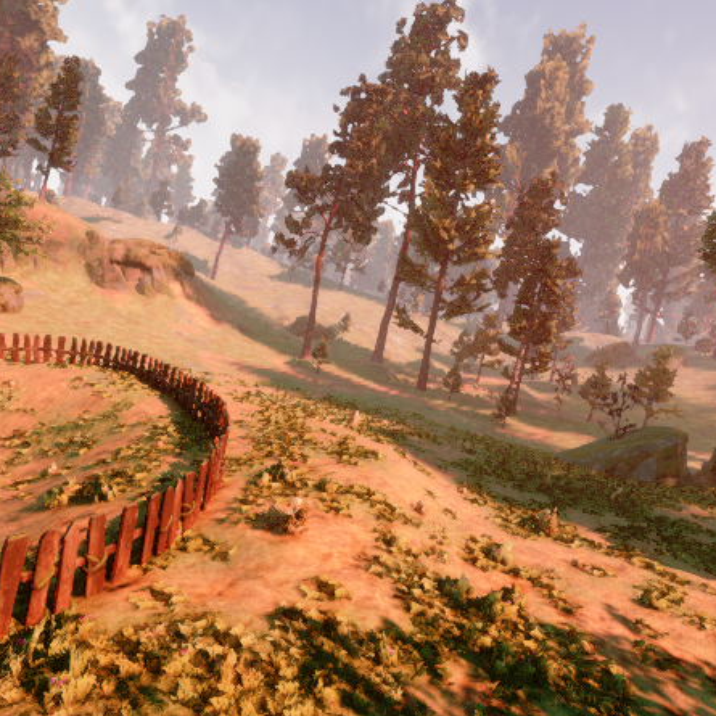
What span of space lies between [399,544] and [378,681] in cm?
402

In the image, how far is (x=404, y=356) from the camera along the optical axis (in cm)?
7240

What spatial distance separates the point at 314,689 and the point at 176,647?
1807 mm

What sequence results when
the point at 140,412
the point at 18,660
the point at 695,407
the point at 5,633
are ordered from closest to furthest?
the point at 18,660, the point at 5,633, the point at 140,412, the point at 695,407

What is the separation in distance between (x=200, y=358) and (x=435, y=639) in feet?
124

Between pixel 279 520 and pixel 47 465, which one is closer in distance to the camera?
pixel 279 520

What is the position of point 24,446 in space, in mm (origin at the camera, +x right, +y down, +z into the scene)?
(-10999, 2930, 16748)

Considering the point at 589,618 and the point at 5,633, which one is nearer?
the point at 5,633

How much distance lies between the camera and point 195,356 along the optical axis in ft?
141

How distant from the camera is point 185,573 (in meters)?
8.74

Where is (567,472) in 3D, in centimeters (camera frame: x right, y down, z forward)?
(1118, 614, 2781)

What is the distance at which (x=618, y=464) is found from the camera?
29.3 metres

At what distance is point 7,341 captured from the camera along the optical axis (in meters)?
32.9

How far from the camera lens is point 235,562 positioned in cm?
934

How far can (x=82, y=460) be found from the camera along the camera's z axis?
1527cm

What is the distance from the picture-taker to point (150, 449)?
14.9m

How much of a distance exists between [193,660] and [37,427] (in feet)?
47.4

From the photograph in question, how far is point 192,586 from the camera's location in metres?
8.40

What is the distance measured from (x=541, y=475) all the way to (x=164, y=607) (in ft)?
68.7

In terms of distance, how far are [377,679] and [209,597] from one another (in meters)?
2.91

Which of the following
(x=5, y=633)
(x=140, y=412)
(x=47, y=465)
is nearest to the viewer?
(x=5, y=633)

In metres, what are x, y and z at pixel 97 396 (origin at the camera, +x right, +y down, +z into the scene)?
(-9.50, 1.42, 18.53)

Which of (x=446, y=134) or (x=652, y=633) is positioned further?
(x=446, y=134)
